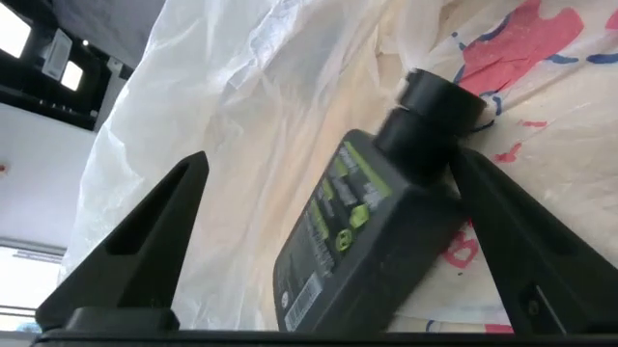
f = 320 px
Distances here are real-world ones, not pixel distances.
| Distance (the spot at (x=287, y=56), the spot at (x=547, y=130)) | 13.5 centimeters |
| camera distance the spot at (x=230, y=147) minus the spot at (x=554, y=93) | 9.7 centimeters |
| distant one of the spot at (x=287, y=56), the spot at (x=597, y=30) | The spot at (x=287, y=56) |
| farthest of the spot at (x=595, y=148) and the spot at (x=448, y=311) | The spot at (x=448, y=311) |
| sensor-to-spot at (x=547, y=130) distance | 9.0 centimeters |
| spatial distance the spot at (x=554, y=93) to the spot at (x=230, y=147) | 15.3 centimeters |
